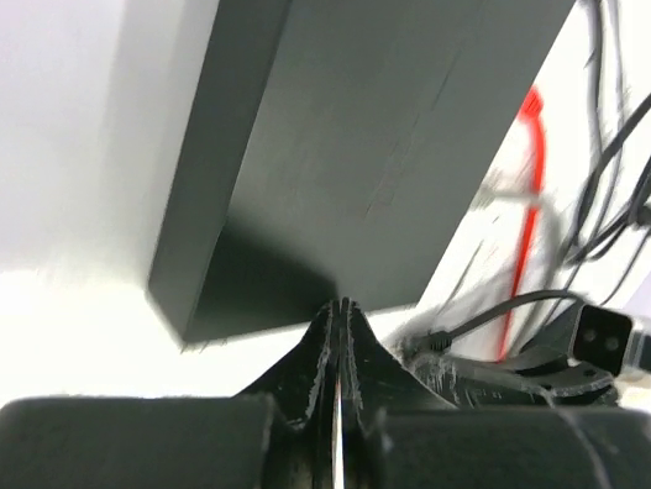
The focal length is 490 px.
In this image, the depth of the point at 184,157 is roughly 11.8 centimeters.
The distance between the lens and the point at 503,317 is 34.3 centimeters.
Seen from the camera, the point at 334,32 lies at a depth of 9.7 centimeters.
